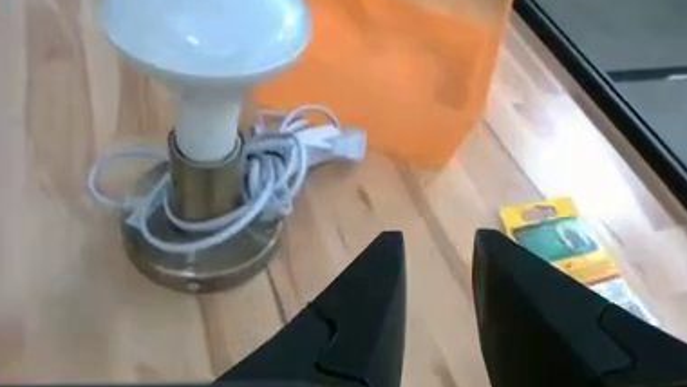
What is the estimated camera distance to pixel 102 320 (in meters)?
0.341

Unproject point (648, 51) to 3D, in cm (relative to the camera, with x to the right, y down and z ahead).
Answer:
(129.2, -60.1, 236.6)

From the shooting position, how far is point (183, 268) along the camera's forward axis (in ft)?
1.146

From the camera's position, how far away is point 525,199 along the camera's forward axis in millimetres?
459

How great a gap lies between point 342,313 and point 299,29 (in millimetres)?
222

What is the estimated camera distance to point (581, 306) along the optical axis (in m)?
0.073

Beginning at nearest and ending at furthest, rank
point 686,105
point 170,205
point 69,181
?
point 170,205
point 69,181
point 686,105

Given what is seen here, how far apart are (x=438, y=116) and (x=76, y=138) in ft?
0.829

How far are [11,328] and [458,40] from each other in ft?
1.484

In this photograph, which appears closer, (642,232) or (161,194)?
(161,194)

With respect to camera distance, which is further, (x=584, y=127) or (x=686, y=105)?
(x=686, y=105)

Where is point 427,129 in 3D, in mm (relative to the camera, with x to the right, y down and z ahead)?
(63, -48, 435)

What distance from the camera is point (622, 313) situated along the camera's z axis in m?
0.071

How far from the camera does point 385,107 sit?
431 mm

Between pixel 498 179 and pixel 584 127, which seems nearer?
pixel 498 179

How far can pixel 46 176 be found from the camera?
1.302 ft

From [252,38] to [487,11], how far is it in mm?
375

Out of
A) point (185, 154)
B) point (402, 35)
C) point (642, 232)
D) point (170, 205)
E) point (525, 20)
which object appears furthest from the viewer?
point (525, 20)

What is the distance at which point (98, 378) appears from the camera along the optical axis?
1.050 feet

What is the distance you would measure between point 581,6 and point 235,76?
8.660 ft

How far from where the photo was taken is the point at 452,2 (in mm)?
601

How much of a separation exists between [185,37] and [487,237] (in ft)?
0.633

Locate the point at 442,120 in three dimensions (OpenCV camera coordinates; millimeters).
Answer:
(72, -54, 425)
